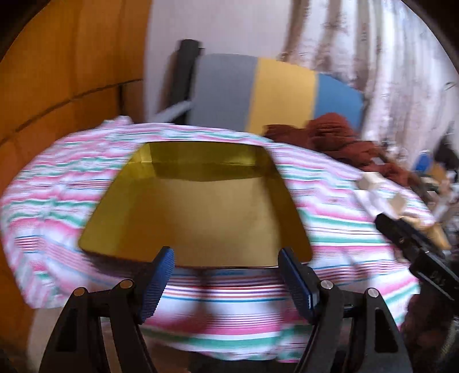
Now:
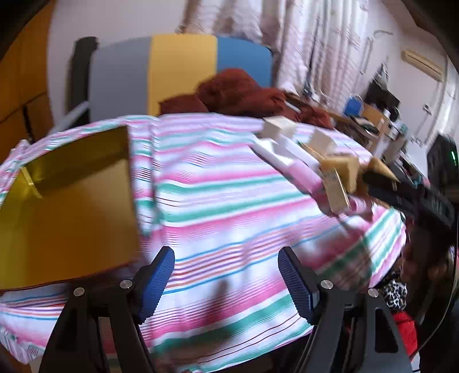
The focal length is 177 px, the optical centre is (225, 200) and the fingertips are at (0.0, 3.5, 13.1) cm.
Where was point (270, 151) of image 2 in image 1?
[366, 201]
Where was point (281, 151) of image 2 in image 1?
[373, 203]
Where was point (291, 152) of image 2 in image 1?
[380, 206]
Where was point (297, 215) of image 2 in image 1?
[378, 256]
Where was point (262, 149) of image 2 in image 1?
[361, 198]
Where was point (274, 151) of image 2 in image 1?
[369, 202]
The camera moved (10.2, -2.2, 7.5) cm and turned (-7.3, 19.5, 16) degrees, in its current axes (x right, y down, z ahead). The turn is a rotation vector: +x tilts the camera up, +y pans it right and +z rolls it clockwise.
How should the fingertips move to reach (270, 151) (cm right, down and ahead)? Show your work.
Match in image 1: (366, 201)
Lens distortion: too large to triangulate
Estimated depth ≈ 33.0 cm
Right of the camera ≈ 8.7 cm
Down from the camera ≈ -9.6 cm
From the fingertips = (right, down, depth) - fingertips = (8.7, -9.6, 33.0) - (0.0, 3.5, 13.1) = (8.7, -13.1, 19.9) cm
Would closing now pinch that exact spot? no
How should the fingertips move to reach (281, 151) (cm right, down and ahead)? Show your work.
Match in image 1: (373, 203)
Lens distortion: too large to triangulate
Estimated depth ≈ 33.1 cm
Right of the camera ≈ 11.1 cm
Down from the camera ≈ -9.6 cm
From the fingertips = (right, down, depth) - fingertips = (11.1, -9.6, 33.1) - (0.0, 3.5, 13.1) = (11.1, -13.1, 20.0) cm
Would closing now pinch that exact spot? no
